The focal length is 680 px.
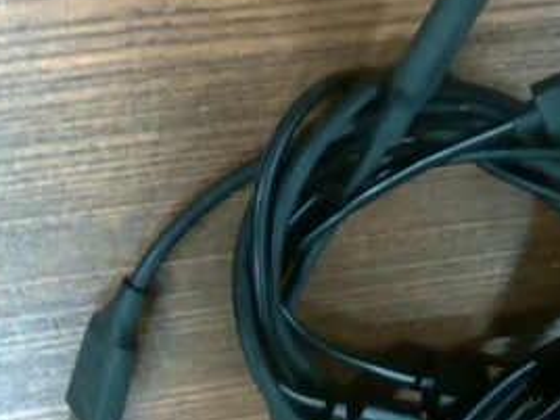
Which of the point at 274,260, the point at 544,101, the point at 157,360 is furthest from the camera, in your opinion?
the point at 157,360

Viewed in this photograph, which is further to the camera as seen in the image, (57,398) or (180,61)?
(57,398)

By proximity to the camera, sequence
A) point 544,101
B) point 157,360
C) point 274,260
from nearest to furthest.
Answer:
point 544,101
point 274,260
point 157,360

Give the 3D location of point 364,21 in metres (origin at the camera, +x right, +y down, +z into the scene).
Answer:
(0.018, -0.039, 0.140)

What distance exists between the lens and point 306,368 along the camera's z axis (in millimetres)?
161

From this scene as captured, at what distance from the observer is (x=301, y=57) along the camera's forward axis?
0.142m

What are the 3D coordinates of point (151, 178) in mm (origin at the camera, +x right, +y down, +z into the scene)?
(-28, -7, 150)

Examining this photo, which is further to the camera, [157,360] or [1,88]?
[157,360]

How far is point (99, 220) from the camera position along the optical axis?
0.500 ft

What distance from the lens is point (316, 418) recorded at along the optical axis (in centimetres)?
16.3

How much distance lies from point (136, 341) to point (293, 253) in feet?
0.146

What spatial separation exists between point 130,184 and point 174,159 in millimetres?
11

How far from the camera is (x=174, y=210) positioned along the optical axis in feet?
0.502

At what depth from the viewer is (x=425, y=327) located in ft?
0.556

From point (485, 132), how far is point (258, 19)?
52mm

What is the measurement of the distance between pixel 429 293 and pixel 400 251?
0.047 feet

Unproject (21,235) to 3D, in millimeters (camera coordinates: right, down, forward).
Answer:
(-57, 5, 153)

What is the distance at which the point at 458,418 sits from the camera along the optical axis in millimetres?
162

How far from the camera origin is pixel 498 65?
0.145 metres

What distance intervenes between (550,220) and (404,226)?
0.118 feet

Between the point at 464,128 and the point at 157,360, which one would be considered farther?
the point at 157,360

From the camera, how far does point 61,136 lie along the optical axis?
145 mm

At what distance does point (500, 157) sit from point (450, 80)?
2.0 centimetres
